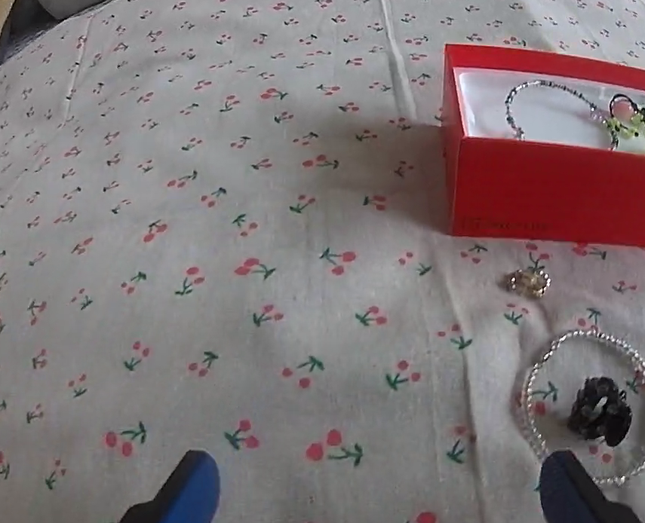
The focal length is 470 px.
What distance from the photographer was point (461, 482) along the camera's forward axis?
0.437 ft

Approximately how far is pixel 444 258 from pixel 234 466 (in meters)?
0.12

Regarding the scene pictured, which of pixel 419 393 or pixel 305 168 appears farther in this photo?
pixel 305 168

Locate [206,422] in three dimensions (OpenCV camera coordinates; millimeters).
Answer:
(-43, 56, 157)

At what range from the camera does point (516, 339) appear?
0.546ft

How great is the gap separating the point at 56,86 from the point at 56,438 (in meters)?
0.38

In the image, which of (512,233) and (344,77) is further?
(344,77)

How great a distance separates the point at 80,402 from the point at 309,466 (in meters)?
0.10

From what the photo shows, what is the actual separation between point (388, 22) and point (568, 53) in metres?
0.15

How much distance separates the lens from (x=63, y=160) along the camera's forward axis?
30.7cm

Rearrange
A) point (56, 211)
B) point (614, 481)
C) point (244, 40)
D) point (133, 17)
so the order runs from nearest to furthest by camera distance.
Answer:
point (614, 481) < point (56, 211) < point (244, 40) < point (133, 17)

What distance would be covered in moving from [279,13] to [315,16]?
33 mm

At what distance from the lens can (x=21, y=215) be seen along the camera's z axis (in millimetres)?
273

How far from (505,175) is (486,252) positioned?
0.127 feet

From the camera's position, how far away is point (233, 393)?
163mm

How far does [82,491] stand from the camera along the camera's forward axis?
14.4 centimetres

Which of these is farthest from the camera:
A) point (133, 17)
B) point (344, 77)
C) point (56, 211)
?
point (133, 17)

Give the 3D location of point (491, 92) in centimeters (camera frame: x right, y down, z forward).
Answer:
(8.3, -9.0, 21.6)

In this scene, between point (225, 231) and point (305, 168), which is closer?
point (225, 231)

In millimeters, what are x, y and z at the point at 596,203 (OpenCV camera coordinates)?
(119, -30, 179)

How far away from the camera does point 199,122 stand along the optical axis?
0.953 ft

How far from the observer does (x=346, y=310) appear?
0.18 m

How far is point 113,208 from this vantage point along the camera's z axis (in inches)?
9.79
